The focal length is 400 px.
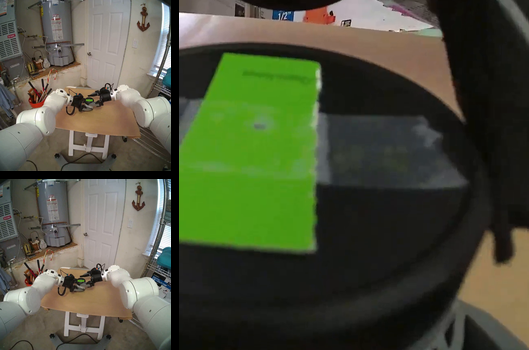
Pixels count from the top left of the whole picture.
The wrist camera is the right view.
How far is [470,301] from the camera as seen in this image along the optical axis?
149 millimetres

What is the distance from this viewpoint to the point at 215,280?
4.6 cm

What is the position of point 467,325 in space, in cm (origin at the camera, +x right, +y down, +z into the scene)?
(2.6, 3.3, 9.1)

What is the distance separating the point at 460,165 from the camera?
0.070m

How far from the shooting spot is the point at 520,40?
0.245 feet

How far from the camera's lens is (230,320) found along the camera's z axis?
0.043 m

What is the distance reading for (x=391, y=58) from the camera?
1.117ft

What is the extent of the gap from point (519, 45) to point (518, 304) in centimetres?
10.9

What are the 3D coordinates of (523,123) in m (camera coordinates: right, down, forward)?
(0.029, -0.009, 0.070)

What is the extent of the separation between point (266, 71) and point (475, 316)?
7.1cm

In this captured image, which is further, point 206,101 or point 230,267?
point 206,101

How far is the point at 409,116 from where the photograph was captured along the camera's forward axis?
0.251 ft

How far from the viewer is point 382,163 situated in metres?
0.065

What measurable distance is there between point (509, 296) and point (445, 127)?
0.104 m

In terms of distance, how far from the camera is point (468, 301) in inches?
5.87

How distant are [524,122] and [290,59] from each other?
0.048m

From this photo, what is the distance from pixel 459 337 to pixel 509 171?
0.132ft

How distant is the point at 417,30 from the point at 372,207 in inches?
35.66

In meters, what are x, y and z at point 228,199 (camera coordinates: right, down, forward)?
(-0.017, 0.003, 0.053)
